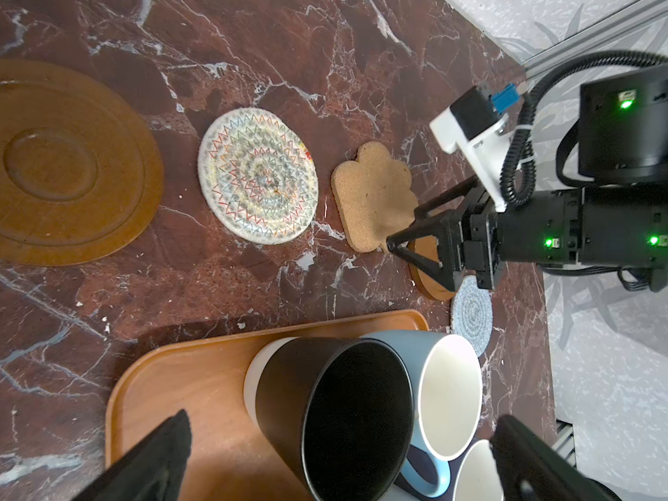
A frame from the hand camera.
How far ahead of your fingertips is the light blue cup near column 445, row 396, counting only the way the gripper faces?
Around 5.0 inches.
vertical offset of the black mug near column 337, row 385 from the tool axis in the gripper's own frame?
Down 4.6 inches.
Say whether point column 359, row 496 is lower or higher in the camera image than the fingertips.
Lower.
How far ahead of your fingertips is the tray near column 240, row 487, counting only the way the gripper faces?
Around 3.0 inches.
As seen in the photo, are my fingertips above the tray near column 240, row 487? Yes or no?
Yes.
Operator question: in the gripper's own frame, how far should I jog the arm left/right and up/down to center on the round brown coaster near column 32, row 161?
Left 6.7 inches, then up 2.1 inches.
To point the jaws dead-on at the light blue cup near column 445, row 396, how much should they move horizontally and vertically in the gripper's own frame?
Right 3.6 inches, then down 5.3 inches.
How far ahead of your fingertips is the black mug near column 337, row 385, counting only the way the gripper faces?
Around 4.9 inches.
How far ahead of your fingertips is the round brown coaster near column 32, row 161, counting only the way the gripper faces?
Around 4.7 inches.
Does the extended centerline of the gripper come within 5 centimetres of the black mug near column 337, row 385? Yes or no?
No.
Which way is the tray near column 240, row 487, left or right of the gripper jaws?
Left.
